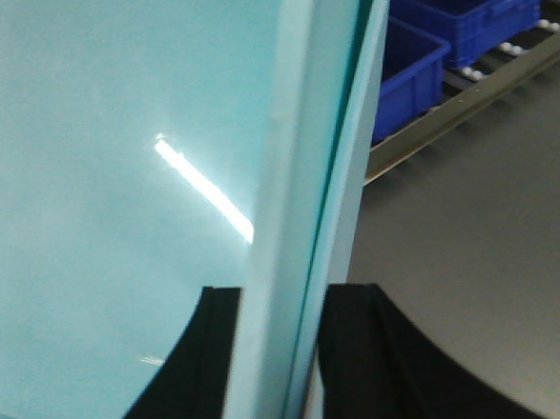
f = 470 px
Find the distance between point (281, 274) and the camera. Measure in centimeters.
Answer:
Close to 8.6cm.
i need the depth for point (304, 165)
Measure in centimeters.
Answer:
9.1cm.
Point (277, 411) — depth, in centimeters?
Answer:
Close to 9.5cm.
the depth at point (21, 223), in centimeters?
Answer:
Approximately 21.8cm.
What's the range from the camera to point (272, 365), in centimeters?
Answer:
Point (272, 365) sits about 8.6cm away.
